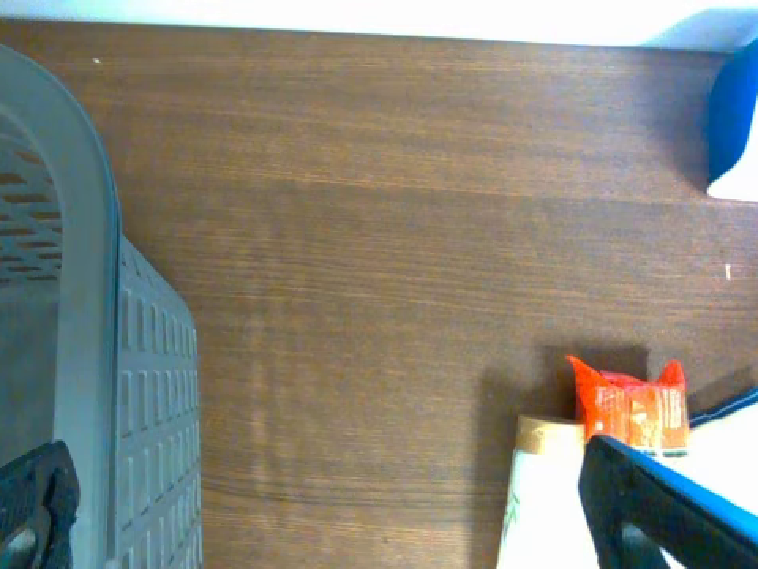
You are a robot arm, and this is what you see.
- I need to center on the red-topped packet at pixel (634, 410). Shift left or right?
- Right
- How far into the scene is the grey plastic basket at pixel (11, 334), counting from the camera (millimeters)?
- Approx. 431mm
- gripper to the grey plastic basket at pixel (11, 334): go left or go right?
- Left
- From the tips of the fingers, how far forward along the approach axis is the red-topped packet at pixel (634, 410) (millimeters)?
- Approx. 229mm
